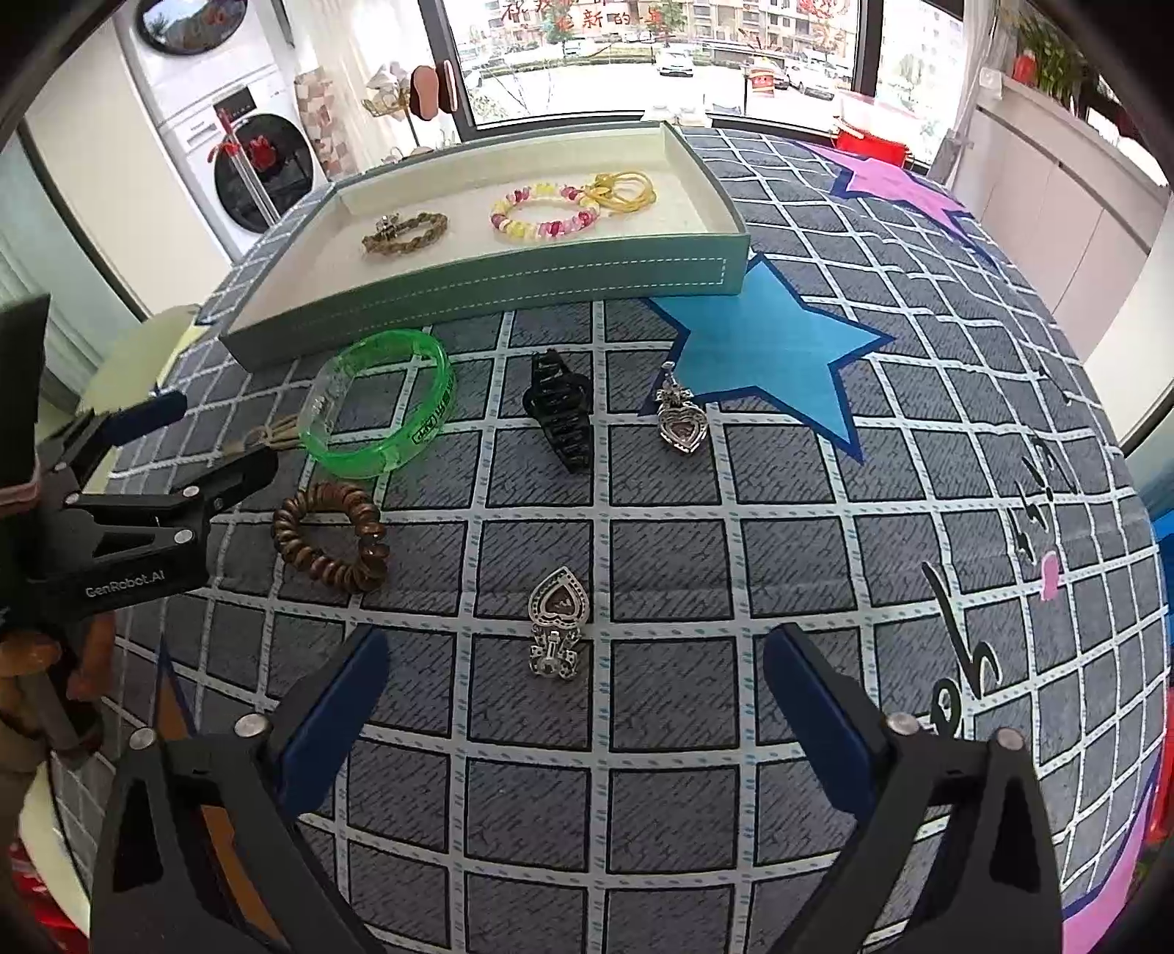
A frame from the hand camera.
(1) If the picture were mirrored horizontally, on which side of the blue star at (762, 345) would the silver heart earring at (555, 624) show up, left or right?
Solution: right
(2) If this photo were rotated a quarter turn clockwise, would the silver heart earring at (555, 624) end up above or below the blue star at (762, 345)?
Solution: above
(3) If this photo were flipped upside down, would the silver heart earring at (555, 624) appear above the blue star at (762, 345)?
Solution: yes
